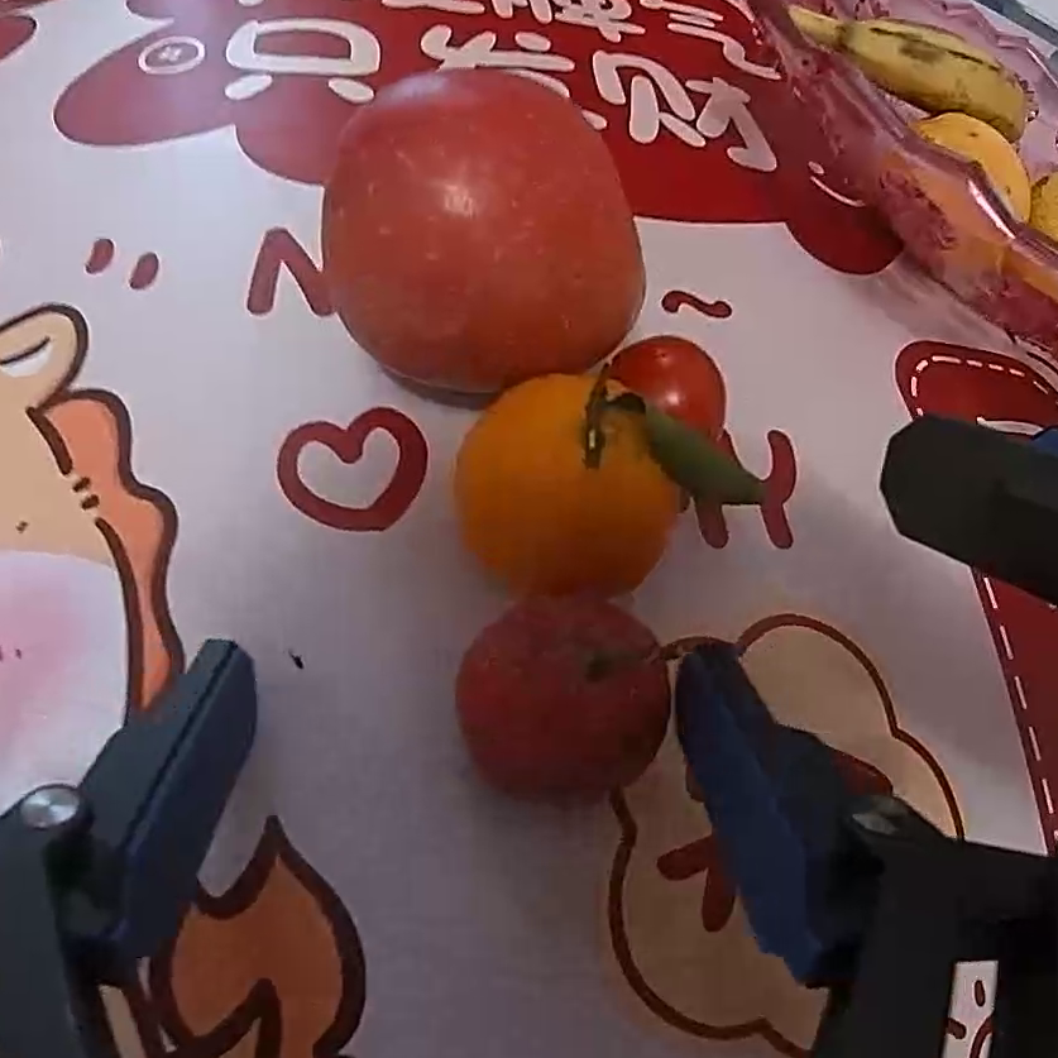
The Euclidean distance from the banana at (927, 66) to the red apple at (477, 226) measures 0.193 m.
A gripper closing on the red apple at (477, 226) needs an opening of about 0.055 m.
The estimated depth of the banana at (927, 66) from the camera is 0.198 m.
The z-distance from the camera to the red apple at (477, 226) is 0.122 m.
